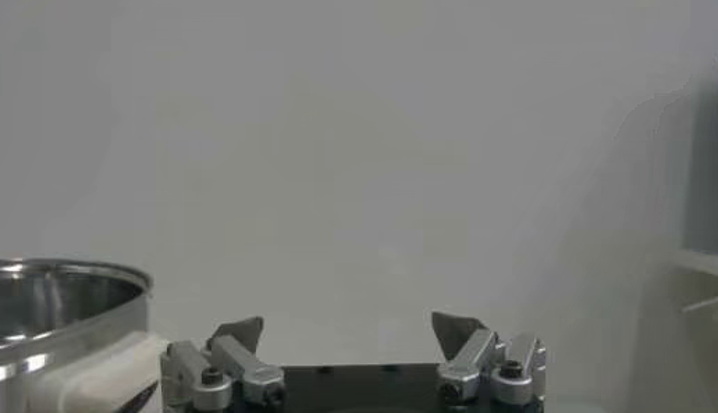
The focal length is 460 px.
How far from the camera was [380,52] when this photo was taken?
1.949 feet

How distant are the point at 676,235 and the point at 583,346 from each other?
18.6cm

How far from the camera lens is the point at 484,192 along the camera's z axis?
601 millimetres

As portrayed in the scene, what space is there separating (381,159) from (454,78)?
135mm

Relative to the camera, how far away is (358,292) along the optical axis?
637 millimetres

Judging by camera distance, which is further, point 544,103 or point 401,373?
point 544,103

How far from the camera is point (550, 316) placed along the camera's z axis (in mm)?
620

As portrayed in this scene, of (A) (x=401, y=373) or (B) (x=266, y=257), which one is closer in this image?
(A) (x=401, y=373)

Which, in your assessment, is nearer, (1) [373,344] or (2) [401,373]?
(2) [401,373]

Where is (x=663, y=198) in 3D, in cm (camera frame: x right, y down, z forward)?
(38.8, -1.0, 60.1)

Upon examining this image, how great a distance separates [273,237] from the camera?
2.104 ft

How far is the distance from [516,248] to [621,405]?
0.871 feet

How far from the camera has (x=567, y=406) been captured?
616mm

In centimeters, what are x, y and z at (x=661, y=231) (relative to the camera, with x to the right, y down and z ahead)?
(39.0, 3.3, 60.5)

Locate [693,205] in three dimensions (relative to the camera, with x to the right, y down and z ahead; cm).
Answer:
(42.6, -0.1, 60.1)

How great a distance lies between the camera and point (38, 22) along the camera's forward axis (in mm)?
616

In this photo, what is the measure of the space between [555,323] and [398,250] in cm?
23.2

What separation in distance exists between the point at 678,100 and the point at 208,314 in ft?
2.26

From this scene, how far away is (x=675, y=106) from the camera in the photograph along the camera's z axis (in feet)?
1.94

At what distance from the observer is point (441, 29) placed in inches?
23.01

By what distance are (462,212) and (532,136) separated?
127 millimetres
